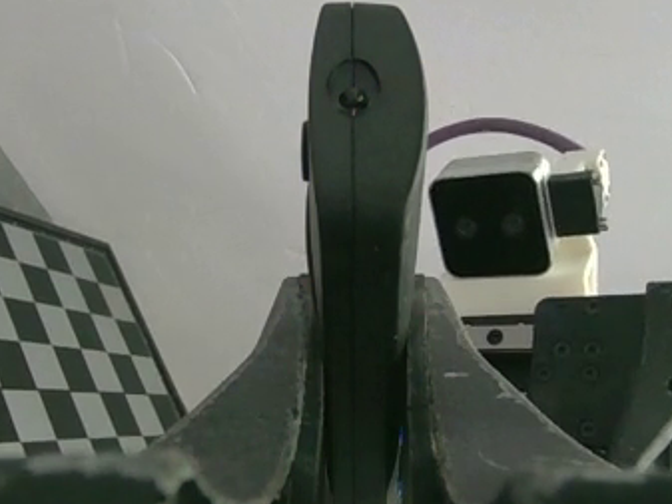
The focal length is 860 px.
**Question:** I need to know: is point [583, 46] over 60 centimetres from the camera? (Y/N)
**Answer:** Y

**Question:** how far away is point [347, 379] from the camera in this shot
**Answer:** It's 11.4 centimetres away.

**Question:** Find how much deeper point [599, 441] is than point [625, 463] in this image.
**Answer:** Just about 4.4 centimetres.

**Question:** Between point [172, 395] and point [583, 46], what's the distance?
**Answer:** The distance is about 47.2 centimetres.

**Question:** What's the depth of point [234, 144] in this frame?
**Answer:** The camera is 79.3 centimetres from point [234, 144].

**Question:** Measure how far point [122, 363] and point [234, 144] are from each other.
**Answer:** Somewhere around 22.1 centimetres.

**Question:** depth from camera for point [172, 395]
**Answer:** The depth is 75.2 centimetres.

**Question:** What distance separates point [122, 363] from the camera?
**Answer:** Somewhere near 70.4 centimetres.

